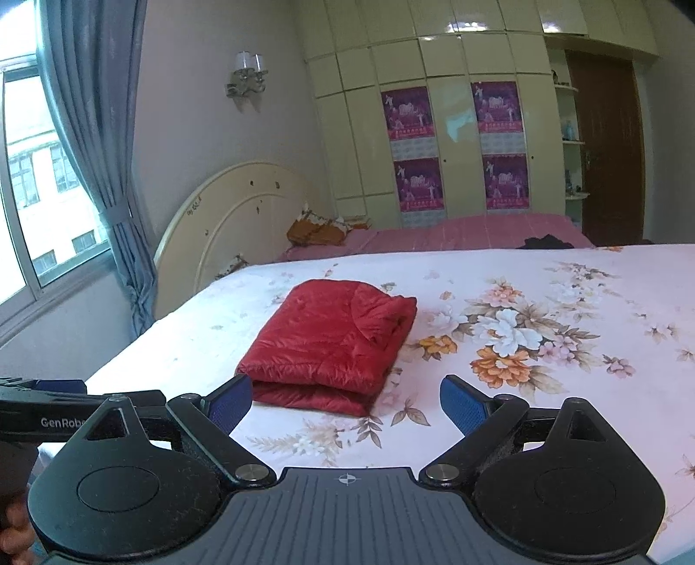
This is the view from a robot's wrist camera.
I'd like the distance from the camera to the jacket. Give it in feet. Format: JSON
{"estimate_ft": 1.4}
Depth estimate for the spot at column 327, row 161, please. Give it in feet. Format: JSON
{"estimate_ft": 8.7}
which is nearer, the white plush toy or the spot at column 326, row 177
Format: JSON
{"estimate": null}
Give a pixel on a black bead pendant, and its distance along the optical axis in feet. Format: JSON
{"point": null, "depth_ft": null}
